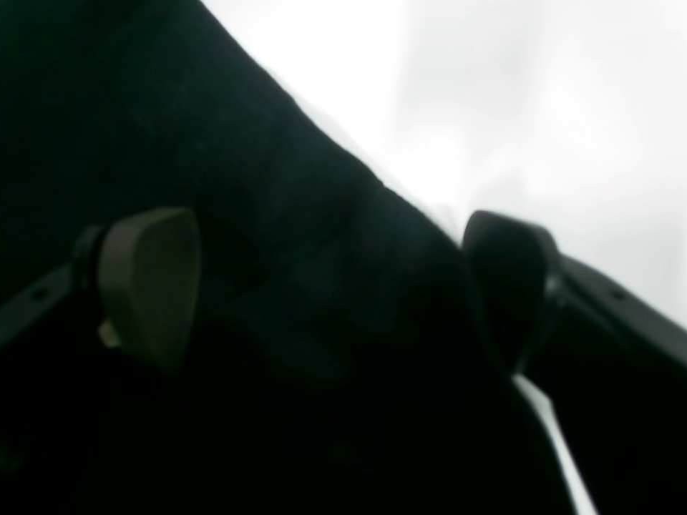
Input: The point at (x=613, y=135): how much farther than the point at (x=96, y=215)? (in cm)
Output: The point at (x=613, y=135) sits 2.3 cm further back.
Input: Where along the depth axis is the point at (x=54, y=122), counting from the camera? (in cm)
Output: I'd say 11.8 cm.
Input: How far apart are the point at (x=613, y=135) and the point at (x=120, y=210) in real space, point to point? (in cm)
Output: Best guess: 16.5 cm.
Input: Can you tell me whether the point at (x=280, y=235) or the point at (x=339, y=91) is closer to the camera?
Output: Should be the point at (x=280, y=235).
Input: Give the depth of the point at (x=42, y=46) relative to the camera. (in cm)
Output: About 12.0 cm.
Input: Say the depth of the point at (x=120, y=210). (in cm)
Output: It's 11.6 cm away.
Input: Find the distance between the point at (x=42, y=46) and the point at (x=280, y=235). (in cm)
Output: I get 9.9 cm.
